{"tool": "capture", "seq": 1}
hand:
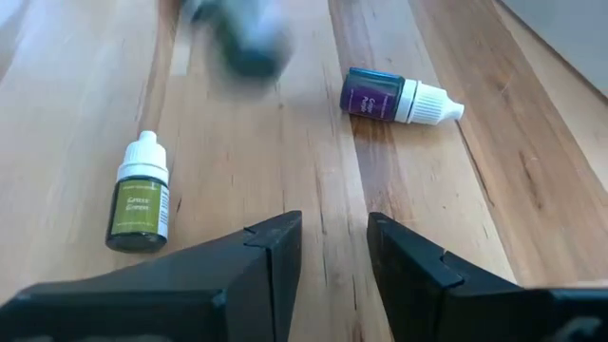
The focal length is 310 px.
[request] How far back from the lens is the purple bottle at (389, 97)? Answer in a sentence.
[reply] The camera is 4.9 inches from the purple bottle at (389, 97).
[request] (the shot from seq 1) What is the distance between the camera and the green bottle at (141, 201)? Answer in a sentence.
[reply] I'd say 4.4 inches.
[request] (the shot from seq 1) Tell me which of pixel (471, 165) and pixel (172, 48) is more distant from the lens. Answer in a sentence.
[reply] Pixel (172, 48) sits farther back.
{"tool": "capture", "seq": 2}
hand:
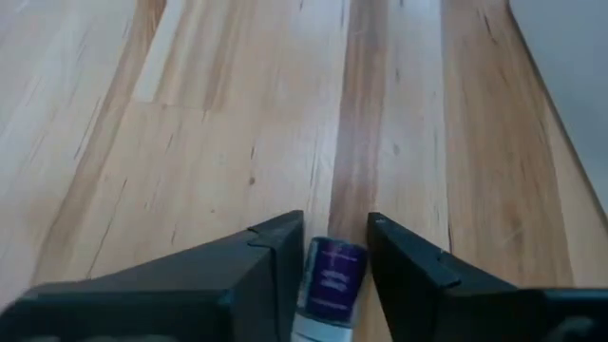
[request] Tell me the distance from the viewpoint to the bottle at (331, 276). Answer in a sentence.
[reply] I'd estimate 3.3 inches.
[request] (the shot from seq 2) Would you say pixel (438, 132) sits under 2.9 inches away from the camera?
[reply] No
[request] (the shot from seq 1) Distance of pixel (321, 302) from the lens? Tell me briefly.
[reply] Roughly 4.2 inches.
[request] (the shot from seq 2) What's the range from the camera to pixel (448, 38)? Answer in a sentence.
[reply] It's about 4.8 inches away.
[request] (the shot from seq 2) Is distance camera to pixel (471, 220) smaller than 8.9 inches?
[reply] Yes
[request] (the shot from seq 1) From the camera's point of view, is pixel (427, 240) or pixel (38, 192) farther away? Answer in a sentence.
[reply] Pixel (38, 192) sits farther back.
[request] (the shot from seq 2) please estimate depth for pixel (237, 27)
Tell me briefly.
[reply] 4.5 inches from the camera.
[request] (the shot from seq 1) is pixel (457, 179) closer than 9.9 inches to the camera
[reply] Yes
